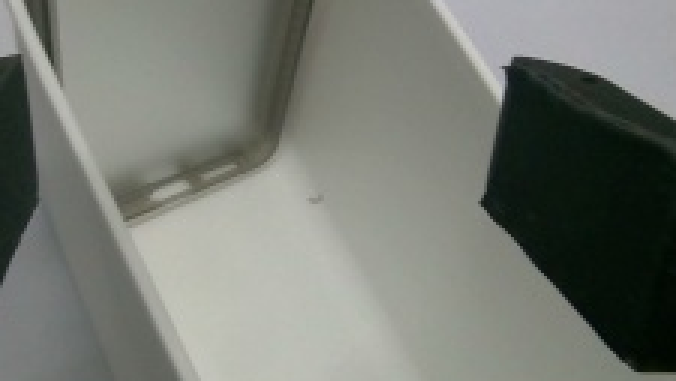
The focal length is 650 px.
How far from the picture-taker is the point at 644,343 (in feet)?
0.307

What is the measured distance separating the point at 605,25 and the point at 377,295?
0.656ft

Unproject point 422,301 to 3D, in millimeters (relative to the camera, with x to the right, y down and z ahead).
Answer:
(24, 34, 208)

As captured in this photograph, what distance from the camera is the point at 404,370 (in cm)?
21.9

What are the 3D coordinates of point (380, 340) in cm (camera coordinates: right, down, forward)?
(1.3, 4.9, 22.1)

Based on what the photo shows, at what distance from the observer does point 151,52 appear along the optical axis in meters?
0.175

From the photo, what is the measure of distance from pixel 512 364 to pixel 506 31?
0.176 metres

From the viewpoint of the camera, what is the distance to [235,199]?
22.3 centimetres

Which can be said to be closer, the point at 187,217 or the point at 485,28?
the point at 187,217

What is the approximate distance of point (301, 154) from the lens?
0.758 feet

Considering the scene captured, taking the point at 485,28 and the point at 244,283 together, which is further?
the point at 485,28

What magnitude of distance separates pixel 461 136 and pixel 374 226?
5.2cm

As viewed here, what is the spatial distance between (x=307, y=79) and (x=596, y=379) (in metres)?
0.115

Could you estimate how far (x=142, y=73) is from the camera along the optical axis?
17.8 centimetres

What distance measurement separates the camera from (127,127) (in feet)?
0.620

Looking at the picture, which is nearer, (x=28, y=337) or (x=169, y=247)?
(x=28, y=337)

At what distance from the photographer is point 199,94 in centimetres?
20.0

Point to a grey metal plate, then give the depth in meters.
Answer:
(187, 22), 0.175 meters

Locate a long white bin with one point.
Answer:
(100, 280)
